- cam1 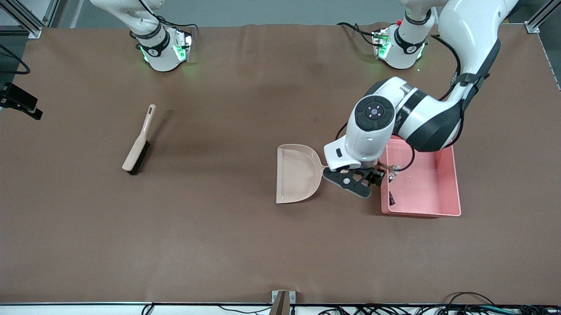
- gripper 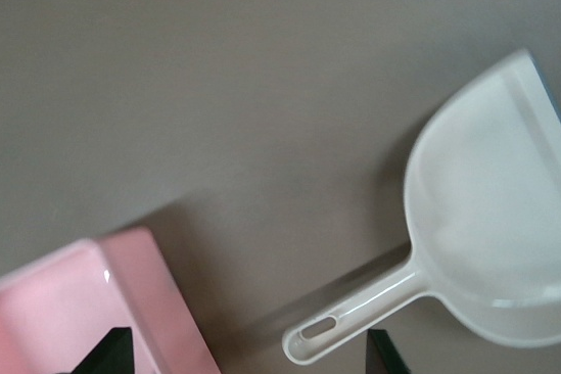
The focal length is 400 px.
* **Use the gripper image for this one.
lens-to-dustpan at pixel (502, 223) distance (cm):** 36.0
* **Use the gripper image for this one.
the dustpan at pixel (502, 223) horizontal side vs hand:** right
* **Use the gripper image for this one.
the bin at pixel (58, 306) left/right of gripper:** left
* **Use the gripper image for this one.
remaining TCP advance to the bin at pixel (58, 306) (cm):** 27.1
